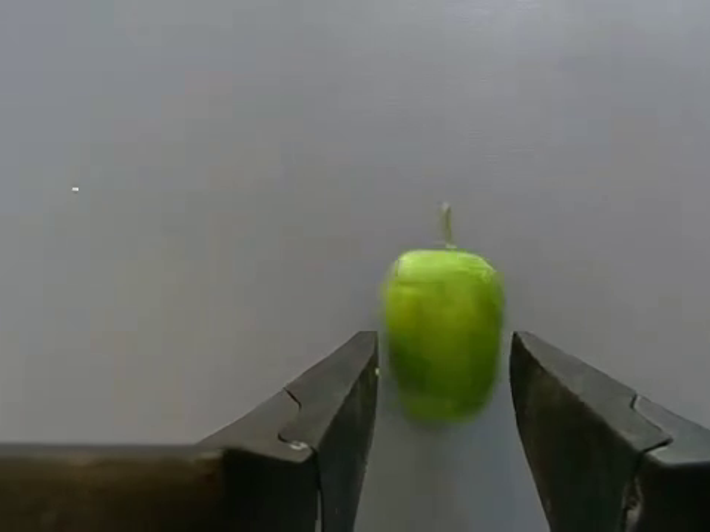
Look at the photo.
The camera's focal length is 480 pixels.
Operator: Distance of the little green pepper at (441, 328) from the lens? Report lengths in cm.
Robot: About 10.9 centimetres
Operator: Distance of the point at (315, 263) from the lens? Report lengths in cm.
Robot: About 12.7 centimetres
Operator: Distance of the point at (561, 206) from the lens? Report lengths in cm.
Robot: About 14.1 centimetres
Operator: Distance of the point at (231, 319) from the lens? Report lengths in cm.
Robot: About 12.0 centimetres
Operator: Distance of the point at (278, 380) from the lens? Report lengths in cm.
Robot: About 11.7 centimetres
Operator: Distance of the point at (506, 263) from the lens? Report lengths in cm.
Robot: About 13.3 centimetres
